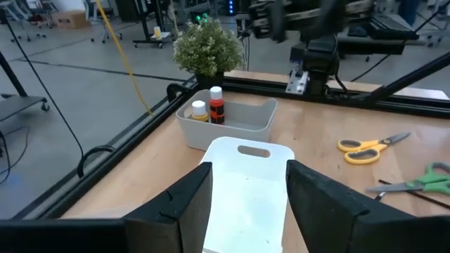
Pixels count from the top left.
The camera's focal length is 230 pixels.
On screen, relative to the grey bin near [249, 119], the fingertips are lower.
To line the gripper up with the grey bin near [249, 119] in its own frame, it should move 42 mm right and 111 mm down.
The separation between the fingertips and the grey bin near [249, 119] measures 447 mm.
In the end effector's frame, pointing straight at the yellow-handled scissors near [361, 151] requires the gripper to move down.
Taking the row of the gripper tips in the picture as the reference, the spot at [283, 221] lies below it.
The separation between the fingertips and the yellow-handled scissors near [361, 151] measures 443 mm.
